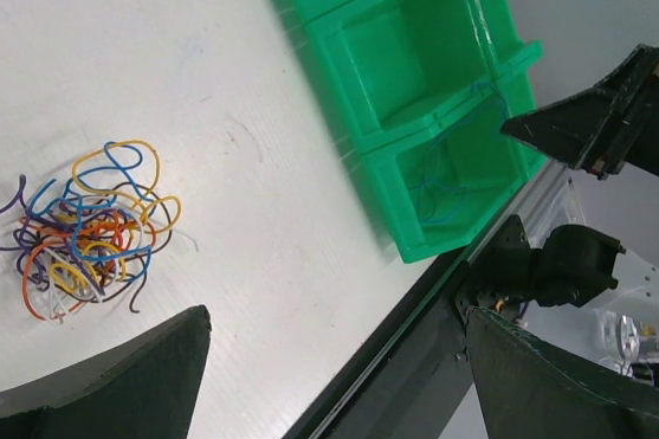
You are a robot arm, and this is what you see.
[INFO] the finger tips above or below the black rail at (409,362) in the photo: Above
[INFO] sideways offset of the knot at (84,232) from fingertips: 13.8 cm left
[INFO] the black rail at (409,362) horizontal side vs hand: Right
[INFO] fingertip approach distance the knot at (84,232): 9.0 cm
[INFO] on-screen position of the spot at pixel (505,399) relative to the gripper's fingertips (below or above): Below
